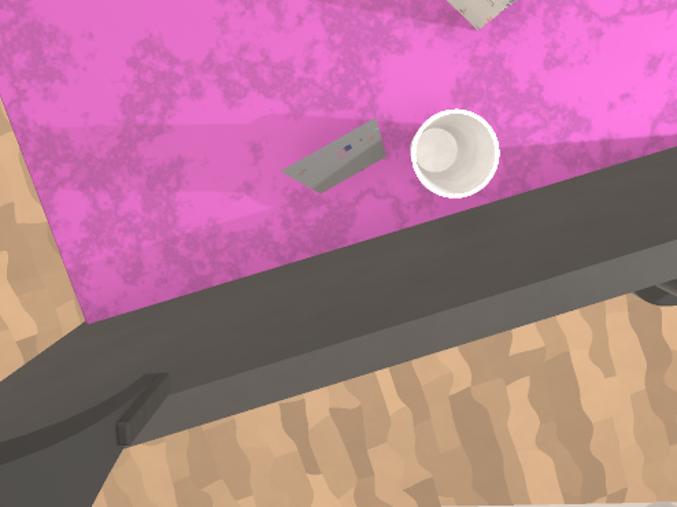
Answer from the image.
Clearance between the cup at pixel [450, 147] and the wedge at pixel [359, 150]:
2.2 cm
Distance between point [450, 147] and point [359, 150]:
12.7 cm
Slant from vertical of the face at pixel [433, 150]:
90°
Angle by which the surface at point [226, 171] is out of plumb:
90°
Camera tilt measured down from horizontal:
79°
